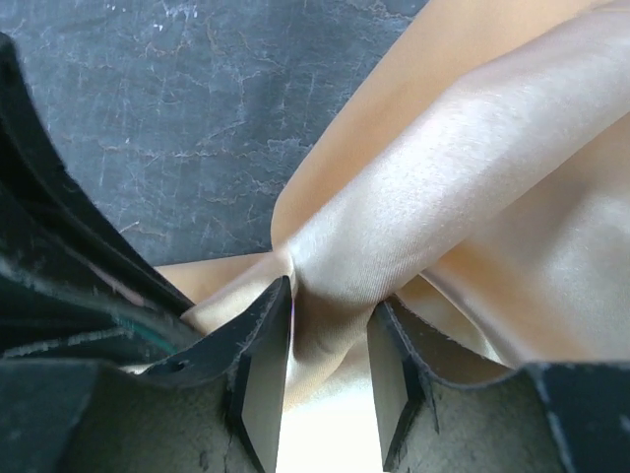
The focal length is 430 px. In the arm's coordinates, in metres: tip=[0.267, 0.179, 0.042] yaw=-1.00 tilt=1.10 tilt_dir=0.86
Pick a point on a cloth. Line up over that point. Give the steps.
Cloth: at (518, 189)
Where the gripper would land: (328, 285)
Gap right in the image: about 0.064 m
Gap up in the image: about 0.026 m
Image right, in the arm's axes = (cos(yaw), sin(yaw)) = (cos(-1.00), sin(-1.00)) = (0.540, -0.841)
Image up, in the arm's axes = (-sin(yaw), cos(yaw)) = (0.841, 0.540)
Move = gap right * image right + gap up * image up = 0.064 * (0.540, -0.841) + 0.026 * (0.841, 0.540) = (0.056, -0.040) m
New position = tip + move = (0.267, 0.179) + (0.056, -0.040) = (0.323, 0.139) m
Distance to move = sqrt(0.056^2 + (-0.040)^2) = 0.069 m
Lined up to begin with (within 0.02 m)? 0.069 >= 0.02, so no
